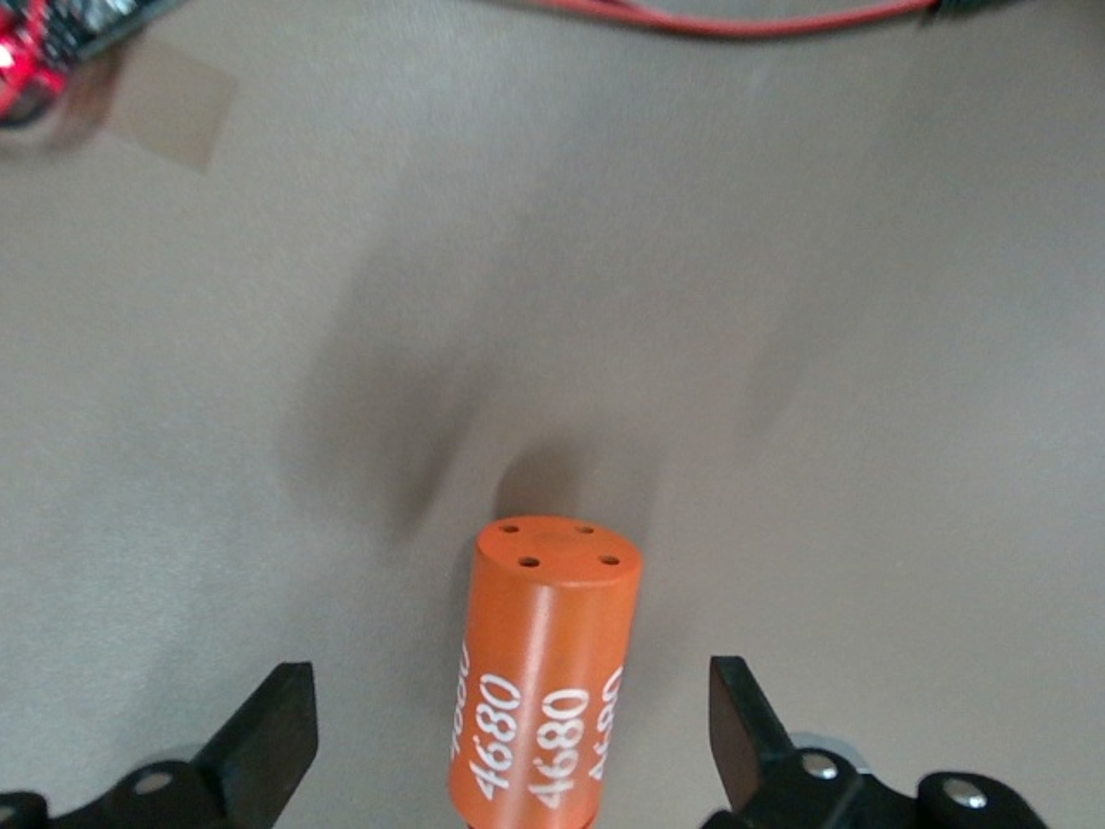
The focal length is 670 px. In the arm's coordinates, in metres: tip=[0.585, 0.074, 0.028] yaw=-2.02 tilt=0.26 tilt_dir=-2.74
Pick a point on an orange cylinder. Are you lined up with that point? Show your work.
Orange cylinder: pixel (544, 676)
Where the gripper would land: (515, 673)
Offset right in the picture: about 0.007 m
Offset up in the picture: about -0.001 m
Picture right, in the arm's axes = (cos(yaw), sin(yaw)) = (cos(-2.02), sin(-2.02)) = (-0.434, -0.901)
Picture up, in the arm's axes = (-sin(yaw), cos(yaw)) = (0.901, -0.434)
Move = offset right * picture right + offset up * picture up = 0.007 * (-0.434, -0.901) + (-0.001) * (0.901, -0.434) = (-0.004, -0.006) m
Goal = tip + move = (0.585, 0.074) + (-0.004, -0.006) = (0.581, 0.068) m
Length of the move = sqrt((-0.004)^2 + (-0.006)^2) = 0.007 m
Lined up (within 0.02 m)? 0.007 < 0.02, so yes
